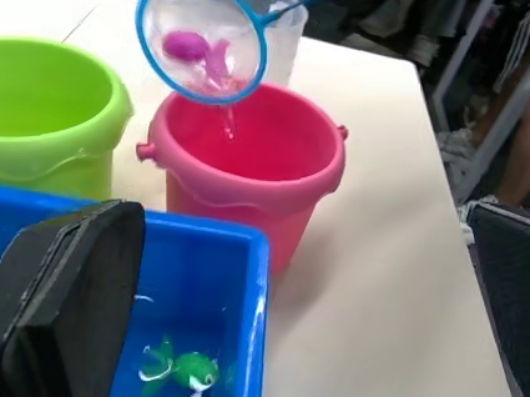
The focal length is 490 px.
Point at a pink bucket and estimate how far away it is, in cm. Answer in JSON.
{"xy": [253, 162], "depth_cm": 34.1}
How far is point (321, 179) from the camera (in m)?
0.28
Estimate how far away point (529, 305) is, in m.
0.08
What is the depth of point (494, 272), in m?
0.09
